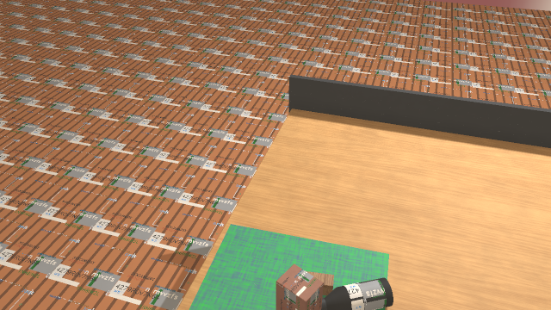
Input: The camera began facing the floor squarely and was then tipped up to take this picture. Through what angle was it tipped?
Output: about 54°
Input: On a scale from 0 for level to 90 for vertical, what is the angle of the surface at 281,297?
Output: about 90°
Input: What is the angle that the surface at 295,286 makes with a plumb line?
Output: about 90°
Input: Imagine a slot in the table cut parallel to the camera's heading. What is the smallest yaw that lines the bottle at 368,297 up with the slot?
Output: about 77°
